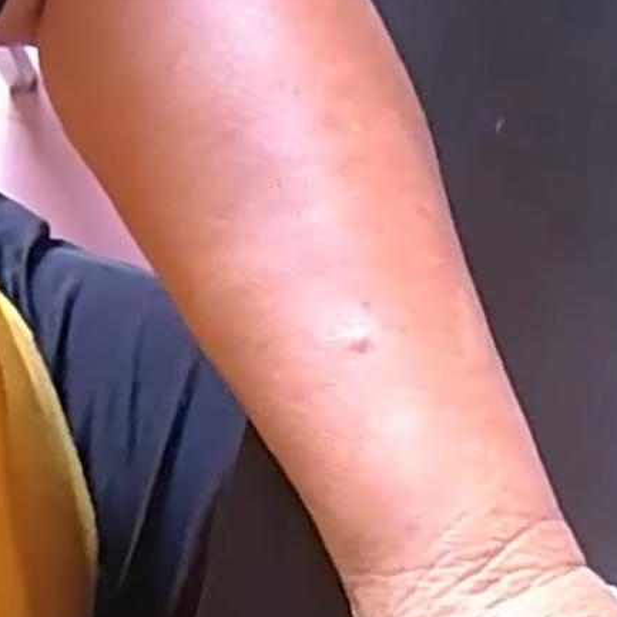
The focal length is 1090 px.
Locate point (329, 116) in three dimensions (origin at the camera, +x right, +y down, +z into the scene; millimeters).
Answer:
(5, -42, 236)

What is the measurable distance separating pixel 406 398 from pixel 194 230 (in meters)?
0.064

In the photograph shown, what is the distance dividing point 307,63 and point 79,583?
19.3 centimetres

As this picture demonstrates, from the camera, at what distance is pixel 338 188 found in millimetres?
229

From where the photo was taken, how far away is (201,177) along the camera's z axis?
9.46 inches

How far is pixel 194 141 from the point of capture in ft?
0.795

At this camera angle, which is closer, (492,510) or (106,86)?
(492,510)

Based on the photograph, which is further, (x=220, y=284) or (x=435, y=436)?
(x=220, y=284)

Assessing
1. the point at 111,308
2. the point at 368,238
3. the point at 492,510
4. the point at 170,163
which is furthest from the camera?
the point at 111,308

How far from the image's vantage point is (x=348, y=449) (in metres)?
0.209

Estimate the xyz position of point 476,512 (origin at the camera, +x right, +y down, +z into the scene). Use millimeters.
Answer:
(31, 37, 200)

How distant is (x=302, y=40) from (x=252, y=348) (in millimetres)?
72

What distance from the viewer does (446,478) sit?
203 mm

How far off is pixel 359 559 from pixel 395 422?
0.027m

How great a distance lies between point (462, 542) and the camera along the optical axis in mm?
198

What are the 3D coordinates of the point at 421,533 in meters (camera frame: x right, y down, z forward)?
(0.020, 0.041, 0.200)

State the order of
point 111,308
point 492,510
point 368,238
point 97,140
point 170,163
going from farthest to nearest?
1. point 111,308
2. point 97,140
3. point 170,163
4. point 368,238
5. point 492,510

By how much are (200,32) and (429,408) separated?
10.1 centimetres

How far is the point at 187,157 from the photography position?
0.799 feet

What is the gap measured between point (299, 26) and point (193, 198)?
0.153 ft

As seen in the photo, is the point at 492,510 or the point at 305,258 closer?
the point at 492,510

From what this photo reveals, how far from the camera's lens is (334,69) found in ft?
0.793

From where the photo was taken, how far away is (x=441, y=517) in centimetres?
20.0
